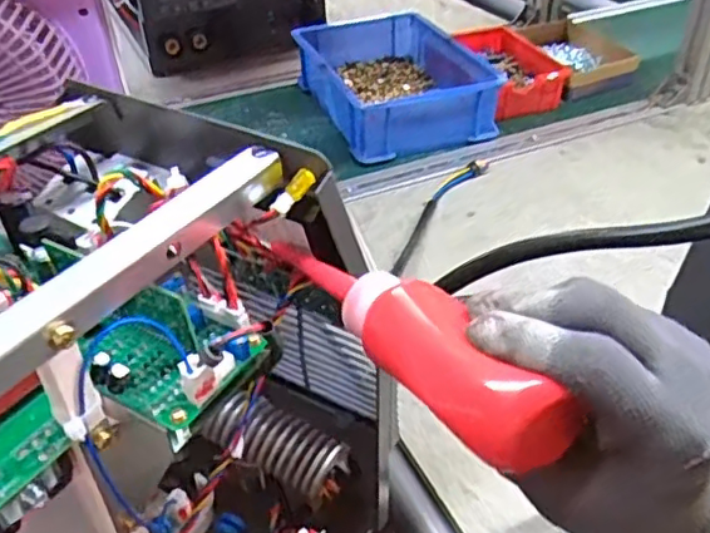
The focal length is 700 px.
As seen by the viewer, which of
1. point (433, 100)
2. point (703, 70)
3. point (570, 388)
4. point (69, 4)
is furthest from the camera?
point (703, 70)

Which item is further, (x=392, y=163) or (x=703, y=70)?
(x=703, y=70)

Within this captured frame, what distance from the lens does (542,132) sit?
0.939 meters

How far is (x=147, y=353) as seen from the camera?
29.3cm

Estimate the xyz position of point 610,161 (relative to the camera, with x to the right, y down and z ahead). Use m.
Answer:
(0.317, -0.131, 0.869)

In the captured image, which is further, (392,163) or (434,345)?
(392,163)

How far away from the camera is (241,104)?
1.050 meters

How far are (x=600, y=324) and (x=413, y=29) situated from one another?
0.948m

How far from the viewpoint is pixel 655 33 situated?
138.8cm

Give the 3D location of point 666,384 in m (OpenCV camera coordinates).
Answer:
(0.100, 0.038, 0.225)

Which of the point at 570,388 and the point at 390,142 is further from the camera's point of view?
the point at 390,142

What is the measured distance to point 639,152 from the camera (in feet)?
2.893

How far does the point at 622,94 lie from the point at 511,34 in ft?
0.627

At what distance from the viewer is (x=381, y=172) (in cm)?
89.1

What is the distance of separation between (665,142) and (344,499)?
26.37 inches

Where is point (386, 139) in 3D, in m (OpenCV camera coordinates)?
(0.040, -0.159, 0.879)

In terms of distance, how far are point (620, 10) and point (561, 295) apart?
1394 mm

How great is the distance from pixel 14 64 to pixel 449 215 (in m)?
0.468

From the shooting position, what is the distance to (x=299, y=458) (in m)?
0.411

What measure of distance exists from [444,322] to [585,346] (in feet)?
0.186

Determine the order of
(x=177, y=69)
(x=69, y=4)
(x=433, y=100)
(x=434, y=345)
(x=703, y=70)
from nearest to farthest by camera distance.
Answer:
1. (x=434, y=345)
2. (x=69, y=4)
3. (x=433, y=100)
4. (x=703, y=70)
5. (x=177, y=69)

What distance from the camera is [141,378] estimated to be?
0.282m

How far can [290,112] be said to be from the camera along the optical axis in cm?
102.8
